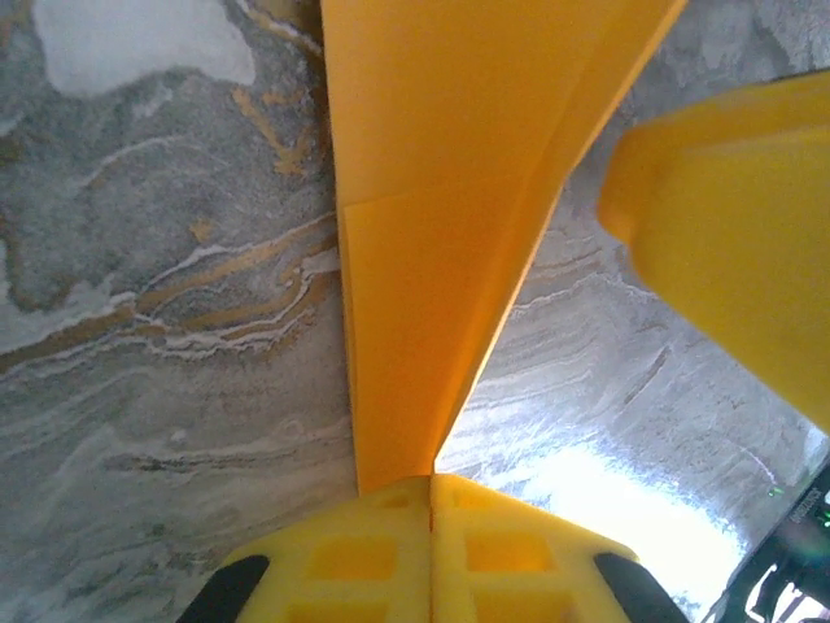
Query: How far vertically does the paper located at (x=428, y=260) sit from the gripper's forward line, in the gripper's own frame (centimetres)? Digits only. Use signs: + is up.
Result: 4.3
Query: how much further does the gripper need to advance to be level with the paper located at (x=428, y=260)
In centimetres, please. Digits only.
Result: 1.0
